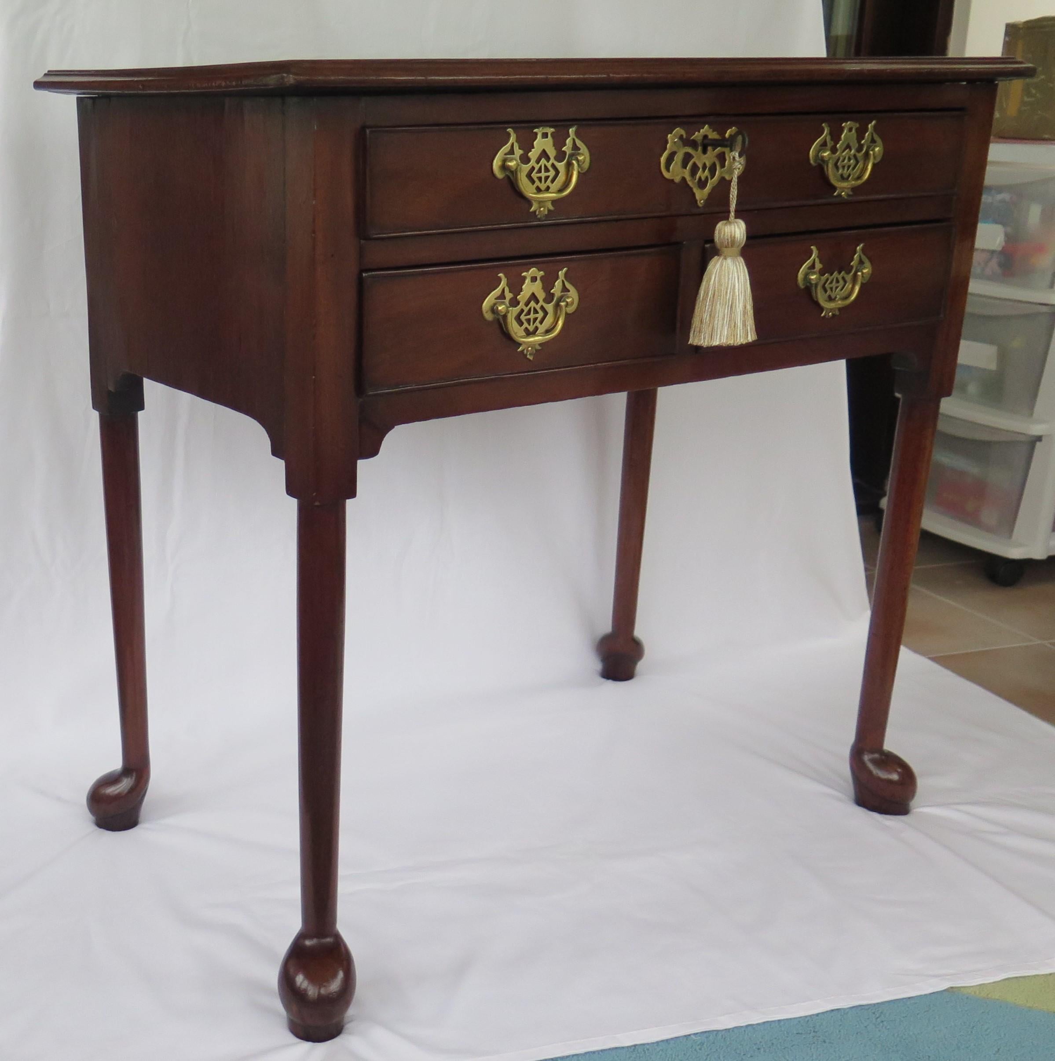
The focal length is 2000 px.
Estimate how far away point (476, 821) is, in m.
2.088
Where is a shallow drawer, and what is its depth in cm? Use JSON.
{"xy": [634, 171], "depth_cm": 169.2}
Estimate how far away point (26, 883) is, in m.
1.920
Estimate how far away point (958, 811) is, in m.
2.146
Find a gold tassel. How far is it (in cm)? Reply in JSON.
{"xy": [725, 283], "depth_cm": 172.6}
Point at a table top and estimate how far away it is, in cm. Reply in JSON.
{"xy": [511, 78], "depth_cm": 156.6}
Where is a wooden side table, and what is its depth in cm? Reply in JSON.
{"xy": [498, 311], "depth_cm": 164.3}
